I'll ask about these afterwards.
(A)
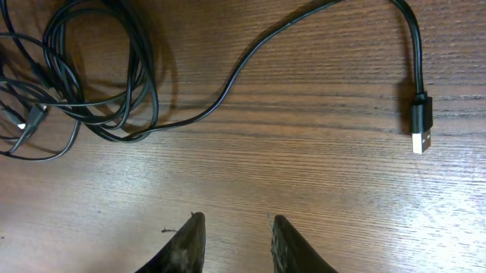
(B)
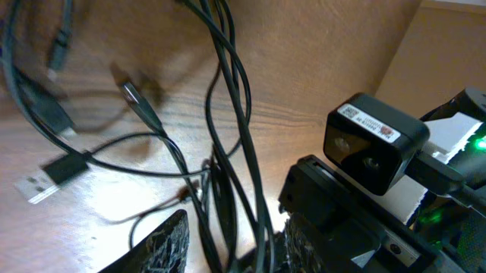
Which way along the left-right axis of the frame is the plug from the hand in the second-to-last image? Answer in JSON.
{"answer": "right"}
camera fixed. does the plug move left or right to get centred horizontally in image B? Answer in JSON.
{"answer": "right"}
